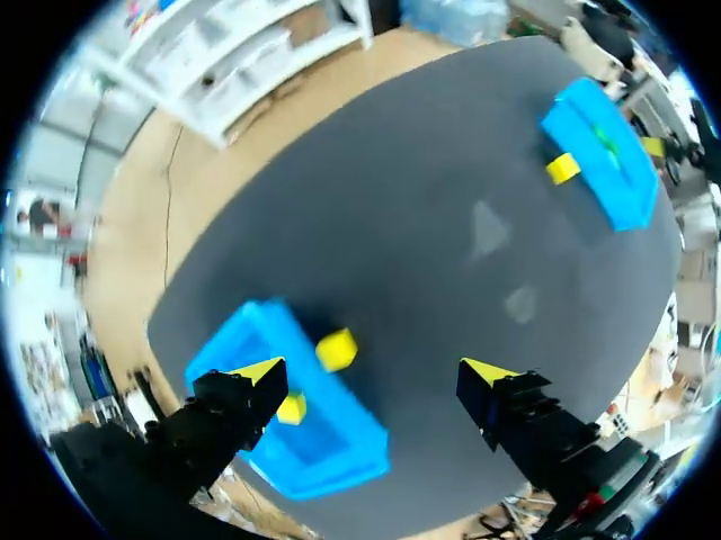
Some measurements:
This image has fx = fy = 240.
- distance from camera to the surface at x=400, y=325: 0.263 m
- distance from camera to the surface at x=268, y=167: 0.283 m
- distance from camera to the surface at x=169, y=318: 0.304 m
